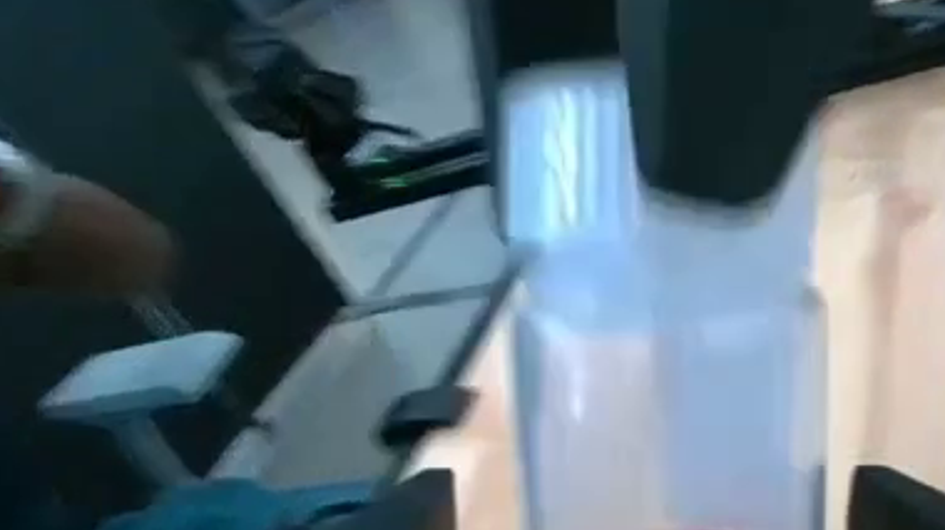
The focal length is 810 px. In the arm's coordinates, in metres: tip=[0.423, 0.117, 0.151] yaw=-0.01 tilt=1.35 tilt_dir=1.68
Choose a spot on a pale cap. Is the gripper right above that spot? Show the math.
Pale cap: at (565, 133)
Where the gripper would land: (650, 496)
Offset right in the picture ≈ 0.010 m, after correcting for the viewing angle (in raw pixels, the point is left of the landing spot)
Offset up in the picture ≈ 0.006 m
Picture right, in the arm's axes = (cos(yaw), sin(yaw)) = (cos(-0.01), sin(-0.01)) = (1.000, -0.010)
Picture up, in the arm's axes = (-sin(yaw), cos(yaw)) = (0.010, 1.000)
Move = offset right · picture right + offset up · picture up = 0.010 · (1.000, -0.010) + 0.006 · (0.010, 1.000) = (0.010, 0.006) m
Target = tip + move = (0.423, 0.117) + (0.010, 0.006) = (0.433, 0.123) m
Length of the move = √(0.010² + 0.006²) = 0.012 m
Lined up (within 0.02 m)? 0.012 < 0.02, so yes
